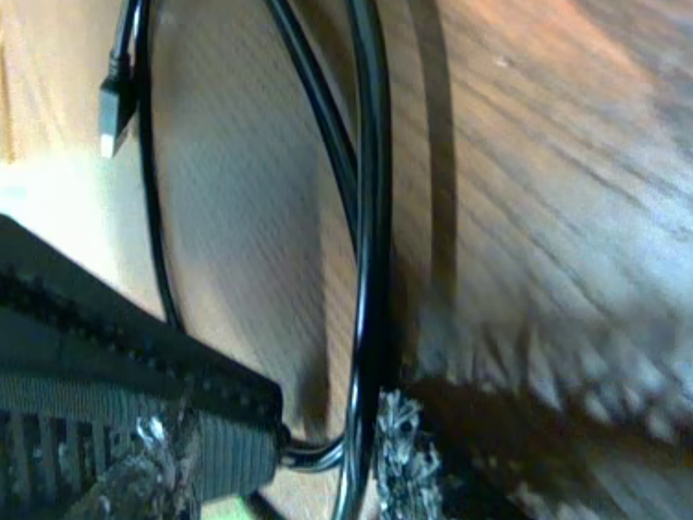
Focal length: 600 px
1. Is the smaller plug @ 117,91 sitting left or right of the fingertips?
Confirmed: left.
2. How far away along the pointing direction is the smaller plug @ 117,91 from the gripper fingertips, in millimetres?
The smaller plug @ 117,91 is 111 millimetres ahead.
